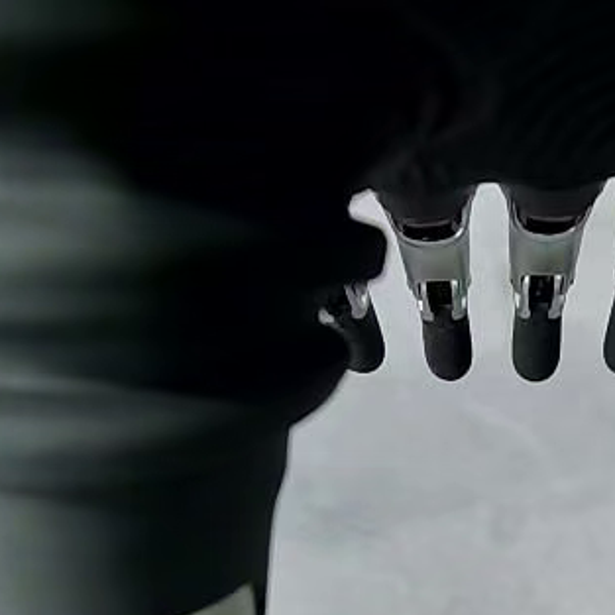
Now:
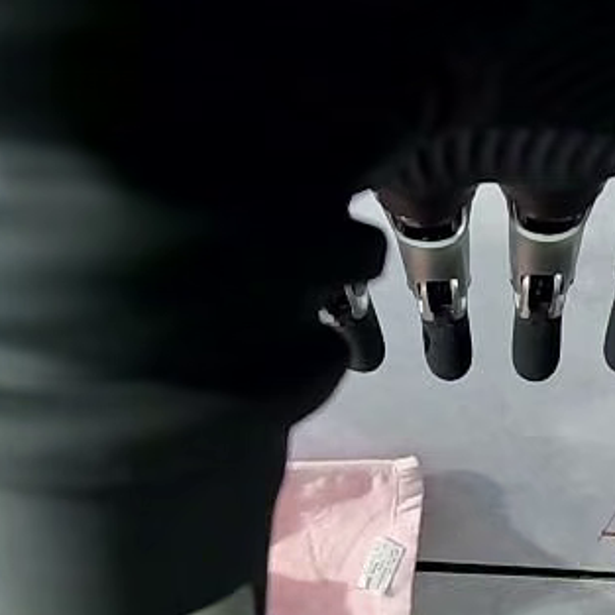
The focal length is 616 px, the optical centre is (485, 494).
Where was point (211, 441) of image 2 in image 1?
on the gripper
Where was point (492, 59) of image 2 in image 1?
on the gripper
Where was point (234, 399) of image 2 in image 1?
on the gripper
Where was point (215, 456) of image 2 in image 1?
on the gripper
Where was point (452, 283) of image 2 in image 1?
on the gripper
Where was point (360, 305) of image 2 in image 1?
on the gripper
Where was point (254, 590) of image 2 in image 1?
on the gripper
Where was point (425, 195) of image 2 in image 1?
on the gripper
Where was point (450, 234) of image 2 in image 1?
on the gripper
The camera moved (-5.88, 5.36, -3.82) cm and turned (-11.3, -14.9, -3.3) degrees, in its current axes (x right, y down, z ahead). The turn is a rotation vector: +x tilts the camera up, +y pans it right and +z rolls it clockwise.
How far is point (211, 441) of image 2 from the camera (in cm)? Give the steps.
Same point in image 1: it moves with the camera, so can't triangulate
Estimated depth ≈ 6.2 cm
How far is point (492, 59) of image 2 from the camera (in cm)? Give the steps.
Same point in image 1: it moves with the camera, so can't triangulate
Estimated depth ≈ 6.4 cm
